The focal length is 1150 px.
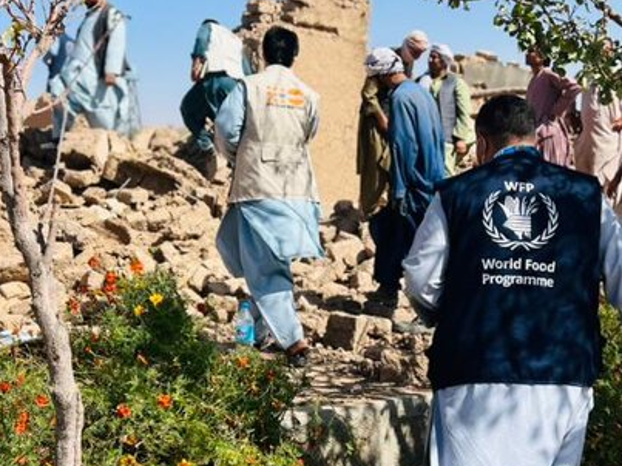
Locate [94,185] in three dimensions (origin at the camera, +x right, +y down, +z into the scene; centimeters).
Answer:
(-170, -37, 903)

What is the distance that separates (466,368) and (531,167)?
614mm

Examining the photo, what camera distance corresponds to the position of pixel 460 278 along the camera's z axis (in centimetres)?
336

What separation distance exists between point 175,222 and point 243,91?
2.95 m

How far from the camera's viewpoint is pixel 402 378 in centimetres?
499

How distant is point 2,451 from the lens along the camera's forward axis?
117 inches

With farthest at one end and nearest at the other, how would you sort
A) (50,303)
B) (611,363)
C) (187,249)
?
(187,249) > (611,363) > (50,303)

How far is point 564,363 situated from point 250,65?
7269mm

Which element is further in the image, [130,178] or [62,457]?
[130,178]

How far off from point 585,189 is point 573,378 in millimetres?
551

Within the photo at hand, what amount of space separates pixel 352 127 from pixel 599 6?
265 inches

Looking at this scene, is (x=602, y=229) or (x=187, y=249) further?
(x=187, y=249)

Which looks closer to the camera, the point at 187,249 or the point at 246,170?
the point at 246,170

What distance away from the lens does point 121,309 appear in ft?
12.1

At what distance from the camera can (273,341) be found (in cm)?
533

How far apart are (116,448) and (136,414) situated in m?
0.11

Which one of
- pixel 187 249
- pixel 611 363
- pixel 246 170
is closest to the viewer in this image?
pixel 611 363

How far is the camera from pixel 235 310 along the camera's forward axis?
6203 millimetres

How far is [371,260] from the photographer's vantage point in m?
8.05

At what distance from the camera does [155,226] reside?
26.4 ft

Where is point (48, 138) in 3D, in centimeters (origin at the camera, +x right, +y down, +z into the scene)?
(-228, -82, 996)

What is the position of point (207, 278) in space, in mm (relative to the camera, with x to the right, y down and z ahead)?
(-616, 271, 6840)

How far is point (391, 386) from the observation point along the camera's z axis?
4.92 m
